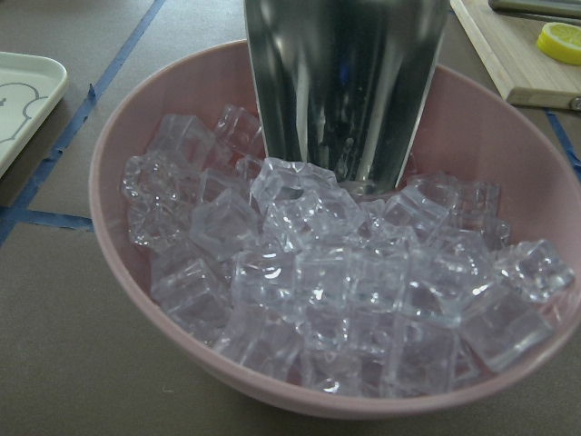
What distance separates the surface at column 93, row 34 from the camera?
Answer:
39.8 cm
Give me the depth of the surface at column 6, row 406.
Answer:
18.8 cm
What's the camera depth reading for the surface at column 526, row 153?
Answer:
20.5 cm
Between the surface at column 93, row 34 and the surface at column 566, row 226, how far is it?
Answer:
41.5 cm
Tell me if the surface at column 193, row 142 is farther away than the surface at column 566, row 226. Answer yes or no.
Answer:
Yes
